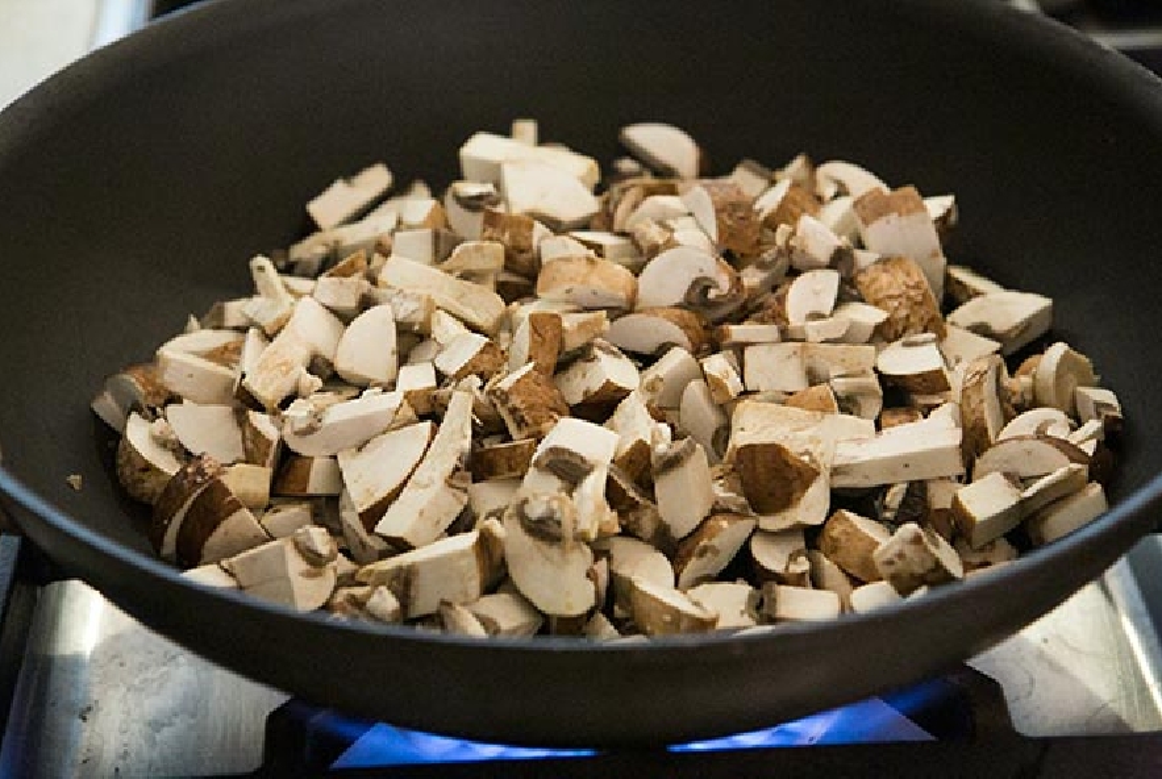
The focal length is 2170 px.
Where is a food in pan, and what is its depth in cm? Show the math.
Position in the image: (615, 405)
Endpoints: (101, 413), (1104, 390)
Size in pixels = √((1104 − 101)² + (413 − 390)²) = 1003 px
True size ≈ 23.5 cm
Distance = focal length × true size ÷ size in pixels = 2170 × 23.5 ÷ 1003 = 50.8 cm
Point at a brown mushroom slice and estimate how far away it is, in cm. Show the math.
Position in the image: (433, 482)
Endpoints: (404, 544), (471, 394)
Size in pixels = √((471 − 404)² + (544 − 394)²) = 164 px
True size ≈ 3.6 cm
Distance = focal length × true size ÷ size in pixels = 2170 × 3.6 ÷ 164 = 47.6 cm
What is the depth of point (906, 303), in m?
0.539
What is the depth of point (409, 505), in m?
0.472
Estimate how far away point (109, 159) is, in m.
0.538
